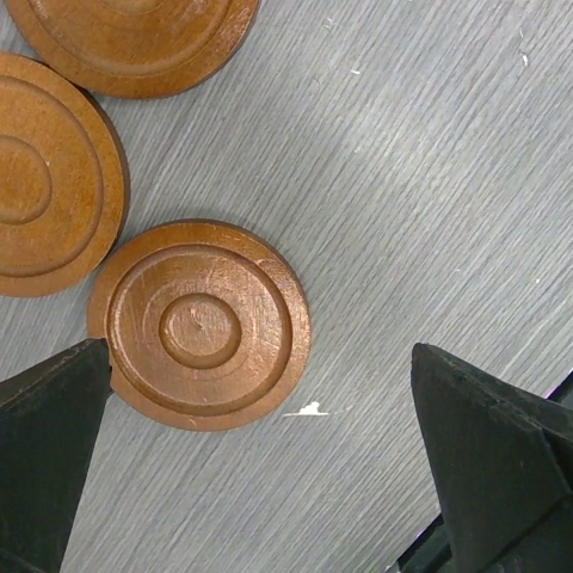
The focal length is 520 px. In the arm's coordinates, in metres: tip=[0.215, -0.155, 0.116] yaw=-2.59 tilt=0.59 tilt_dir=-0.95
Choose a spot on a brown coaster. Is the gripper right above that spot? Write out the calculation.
Brown coaster: at (5, 166)
Going straight down, the gripper lands at: (271, 271)
Gap right in the picture ≈ -0.122 m
Gap up in the picture ≈ 0.047 m
Picture right, in the arm's axes = (cos(yaw), sin(yaw)) = (cos(-2.59), sin(-2.59)) = (-0.852, -0.524)
Picture up, in the arm's axes = (-sin(yaw), cos(yaw)) = (0.524, -0.852)
Move = gap right * picture right + gap up * picture up = -0.122 * (-0.852, -0.524) + 0.047 * (0.524, -0.852) = (0.129, 0.024) m
Goal = tip + move = (0.215, -0.155) + (0.129, 0.024) = (0.344, -0.131) m
Distance to move = sqrt(0.129^2 + 0.024^2) = 0.131 m
Lined up (within 0.02 m)? 0.131 >= 0.02, so no
